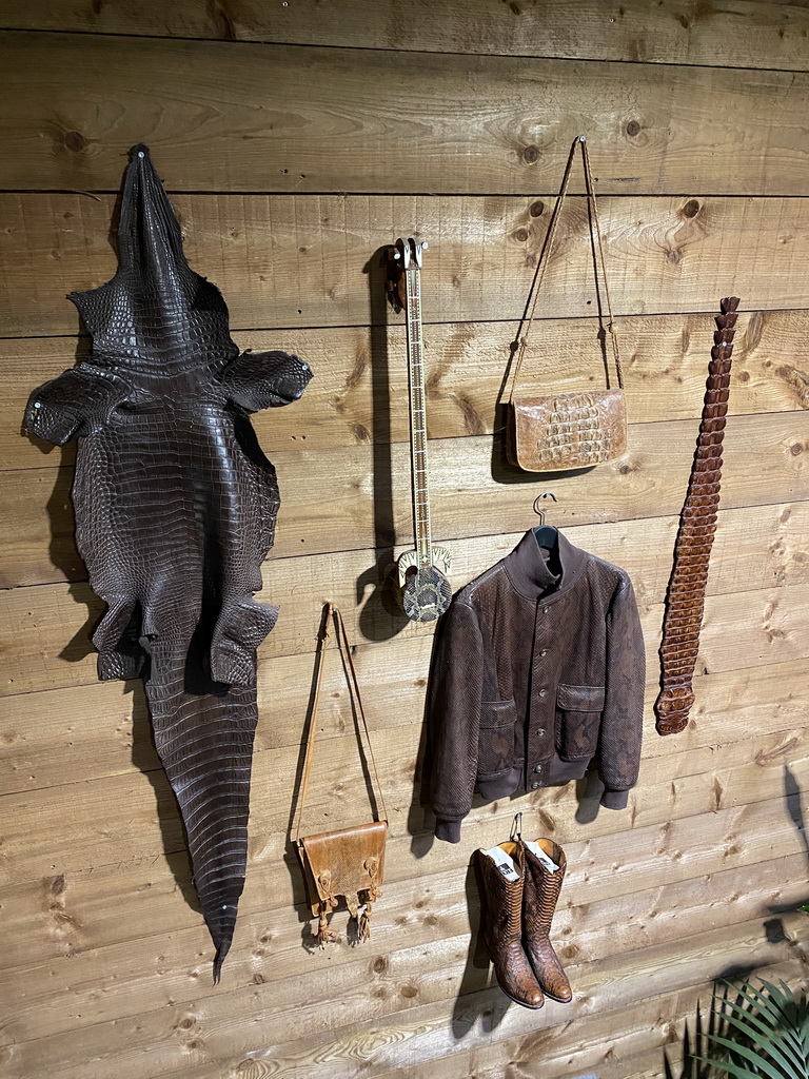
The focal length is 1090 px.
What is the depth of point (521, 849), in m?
2.771
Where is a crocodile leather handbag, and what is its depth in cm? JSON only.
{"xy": [568, 413], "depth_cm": 240.9}
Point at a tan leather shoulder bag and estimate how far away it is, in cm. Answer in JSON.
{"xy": [343, 846], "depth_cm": 257.5}
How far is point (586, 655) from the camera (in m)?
2.634
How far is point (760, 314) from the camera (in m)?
2.568
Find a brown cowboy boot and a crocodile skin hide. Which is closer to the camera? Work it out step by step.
Brown cowboy boot: pixel (508, 926), depth ≈ 274.6 cm
Crocodile skin hide: pixel (174, 514), depth ≈ 226.5 cm
Comparison: 226.5 < 274.6
Closer to the camera: crocodile skin hide
